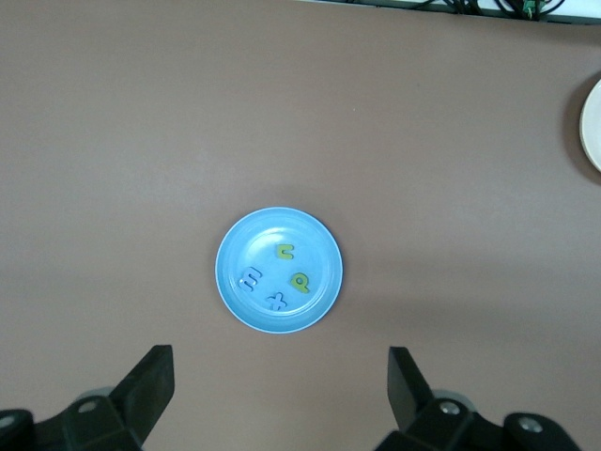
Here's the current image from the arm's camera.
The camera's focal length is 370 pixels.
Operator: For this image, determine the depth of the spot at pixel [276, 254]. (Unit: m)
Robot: About 0.588 m
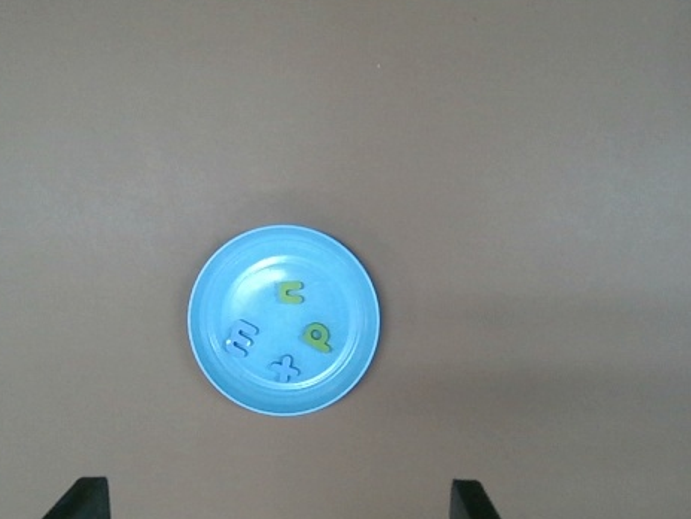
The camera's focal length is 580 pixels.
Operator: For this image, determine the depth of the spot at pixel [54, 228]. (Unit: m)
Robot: About 0.611 m
